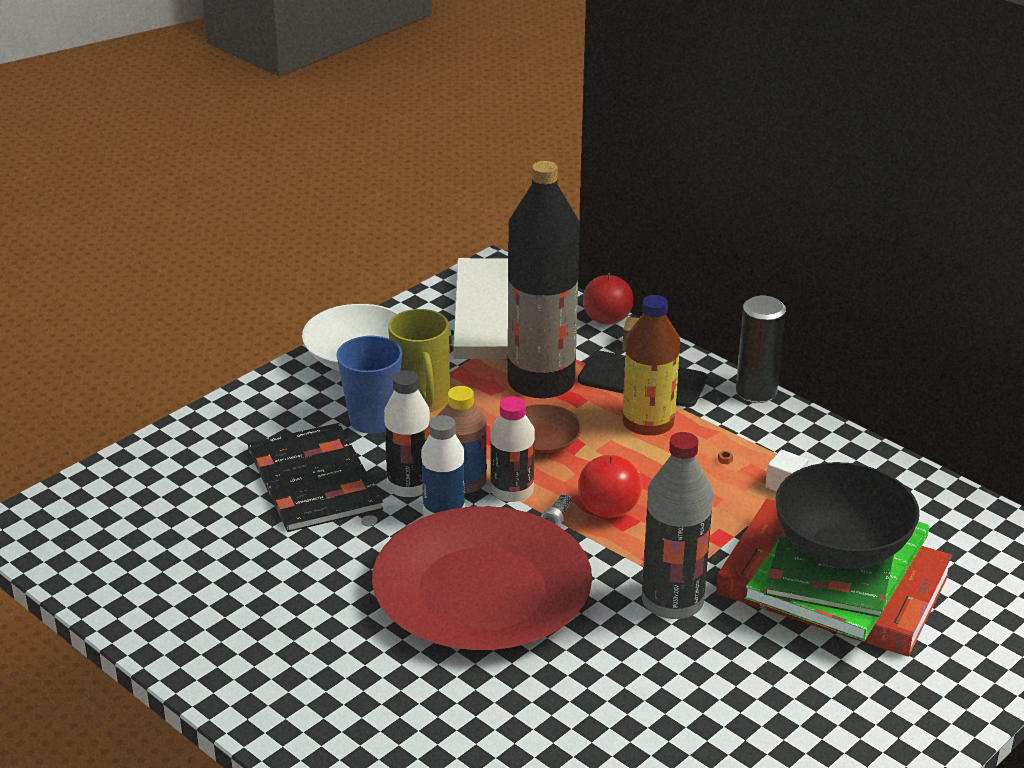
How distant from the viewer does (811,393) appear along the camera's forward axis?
2.672 metres

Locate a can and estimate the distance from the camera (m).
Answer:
(760, 349), 2.337 m

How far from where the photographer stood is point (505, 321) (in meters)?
2.505

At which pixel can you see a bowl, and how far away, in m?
[553, 427], 2.335 m

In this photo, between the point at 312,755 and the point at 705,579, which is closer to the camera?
the point at 312,755

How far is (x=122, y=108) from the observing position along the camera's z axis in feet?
15.613

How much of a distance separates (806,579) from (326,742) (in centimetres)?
54.4

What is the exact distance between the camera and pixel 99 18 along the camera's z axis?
199.15 inches

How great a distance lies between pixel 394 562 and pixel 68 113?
295.1 cm

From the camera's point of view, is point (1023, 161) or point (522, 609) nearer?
point (522, 609)

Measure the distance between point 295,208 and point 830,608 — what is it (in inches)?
101.27

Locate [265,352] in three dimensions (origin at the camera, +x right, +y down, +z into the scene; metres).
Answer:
(-0.507, -0.065, 3.843)

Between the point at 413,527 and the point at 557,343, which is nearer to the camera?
the point at 413,527

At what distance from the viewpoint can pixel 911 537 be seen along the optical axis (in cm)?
209.5

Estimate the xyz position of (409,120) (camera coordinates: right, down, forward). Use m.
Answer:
(-0.259, -0.665, 4.712)

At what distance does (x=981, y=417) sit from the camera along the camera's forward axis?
2470 mm

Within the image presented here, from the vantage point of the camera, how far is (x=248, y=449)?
2298 millimetres

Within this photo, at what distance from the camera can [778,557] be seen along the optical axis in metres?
2.050

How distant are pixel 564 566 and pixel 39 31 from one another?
3.373 m
